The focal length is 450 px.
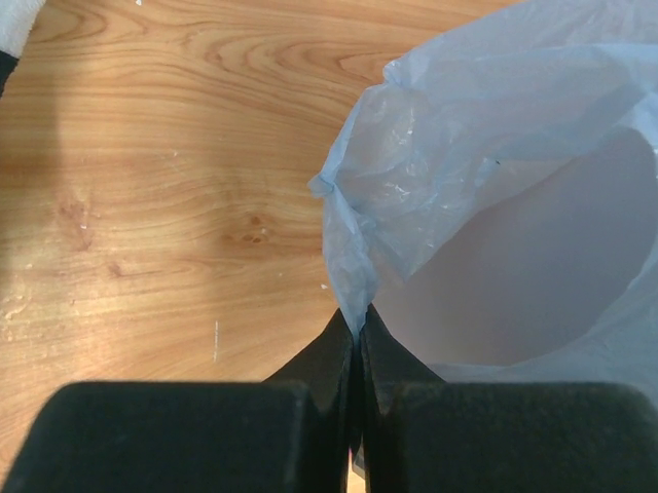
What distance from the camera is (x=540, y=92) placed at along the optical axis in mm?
220

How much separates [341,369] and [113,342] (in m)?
0.196

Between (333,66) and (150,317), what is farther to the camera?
(333,66)

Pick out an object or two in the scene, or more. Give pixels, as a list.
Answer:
- trash bag (491,195)

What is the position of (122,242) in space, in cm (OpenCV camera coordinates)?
(-10.8, -0.2, 24.1)

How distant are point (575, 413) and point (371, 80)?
27.5cm

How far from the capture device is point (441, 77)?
0.205m

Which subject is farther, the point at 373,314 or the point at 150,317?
the point at 150,317

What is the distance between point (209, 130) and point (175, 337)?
11.6 centimetres

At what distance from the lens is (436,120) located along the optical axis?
20.6 centimetres

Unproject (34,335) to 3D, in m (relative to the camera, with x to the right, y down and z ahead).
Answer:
(-0.147, 0.045, 0.231)

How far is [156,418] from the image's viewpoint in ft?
0.111

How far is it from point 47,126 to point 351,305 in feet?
0.632

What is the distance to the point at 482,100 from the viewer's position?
0.699 feet

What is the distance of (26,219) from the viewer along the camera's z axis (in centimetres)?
22.7

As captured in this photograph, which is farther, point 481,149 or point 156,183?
point 156,183

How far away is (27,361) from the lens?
23.0 cm

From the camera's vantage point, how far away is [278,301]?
270 millimetres
